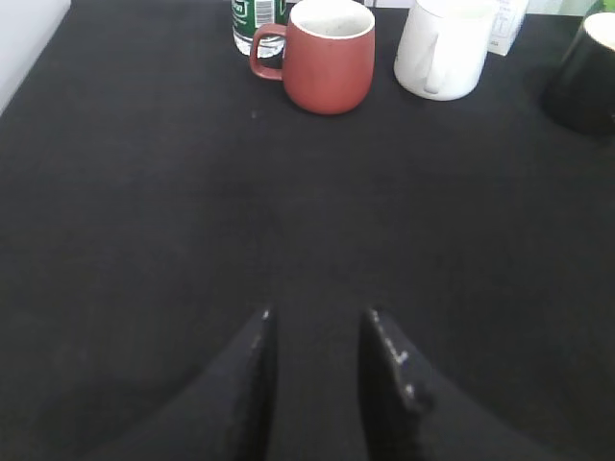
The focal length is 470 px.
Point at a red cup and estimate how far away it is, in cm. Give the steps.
Pixel: (325, 74)
Edge pixels: (250, 57), (374, 57)
Apparent size = 374 - 250 = 124 px
Actual size: about 12.2 cm
Depth = focal length * actual size / apparent size = 470 * 12.2 / 124 = 46.2 cm
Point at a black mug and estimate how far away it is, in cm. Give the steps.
Pixel: (579, 95)
Edge pixels: (578, 31), (578, 132)
Apparent size = 132 - 31 = 101 px
Actual size: about 9.4 cm
Depth = focal length * actual size / apparent size = 470 * 9.4 / 101 = 43.7 cm
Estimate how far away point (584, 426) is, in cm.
27.7
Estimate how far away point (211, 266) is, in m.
0.337
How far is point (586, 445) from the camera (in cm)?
27.0
